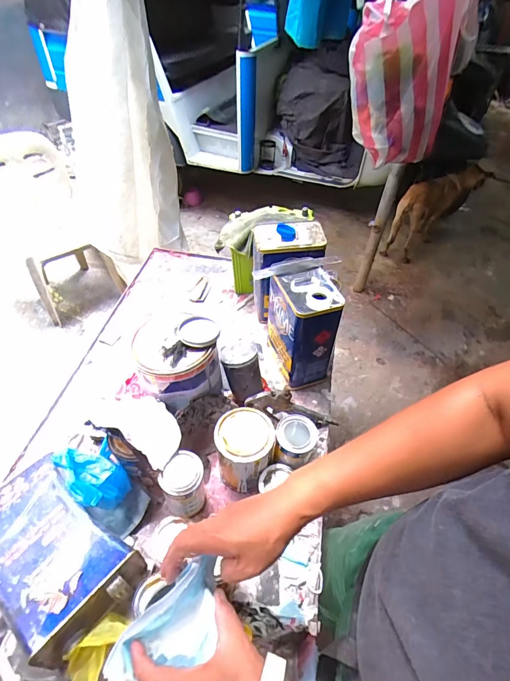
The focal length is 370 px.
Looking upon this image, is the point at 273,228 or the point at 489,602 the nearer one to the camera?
the point at 489,602

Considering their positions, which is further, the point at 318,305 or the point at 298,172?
the point at 298,172

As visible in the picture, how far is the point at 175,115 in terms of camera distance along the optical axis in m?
2.29

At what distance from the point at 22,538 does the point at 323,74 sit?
2671mm

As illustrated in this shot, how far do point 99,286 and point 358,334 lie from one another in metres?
1.54

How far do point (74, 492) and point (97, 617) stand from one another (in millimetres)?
176

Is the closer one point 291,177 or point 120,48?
point 120,48

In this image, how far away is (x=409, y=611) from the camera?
29.3cm

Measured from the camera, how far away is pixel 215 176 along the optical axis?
2572 millimetres

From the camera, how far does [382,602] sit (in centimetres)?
31.9

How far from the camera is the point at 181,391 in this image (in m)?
0.69

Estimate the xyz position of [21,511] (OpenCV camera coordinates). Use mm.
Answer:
(-364, 266, 572)

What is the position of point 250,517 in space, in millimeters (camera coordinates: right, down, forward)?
(-5, 194, 405)

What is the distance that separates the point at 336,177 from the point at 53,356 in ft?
6.96

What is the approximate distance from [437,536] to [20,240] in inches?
83.95

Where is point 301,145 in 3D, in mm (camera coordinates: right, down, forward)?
(313, -1305, 2458)

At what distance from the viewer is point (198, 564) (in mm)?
385

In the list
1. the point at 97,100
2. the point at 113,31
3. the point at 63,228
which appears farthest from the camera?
the point at 63,228

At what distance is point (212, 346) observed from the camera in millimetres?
679

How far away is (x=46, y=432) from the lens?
30.62 inches

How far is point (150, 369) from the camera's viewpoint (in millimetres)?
651

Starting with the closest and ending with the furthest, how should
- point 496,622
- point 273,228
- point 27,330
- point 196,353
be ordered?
point 496,622
point 196,353
point 273,228
point 27,330

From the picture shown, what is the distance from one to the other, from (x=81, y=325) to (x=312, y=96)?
1.97 meters
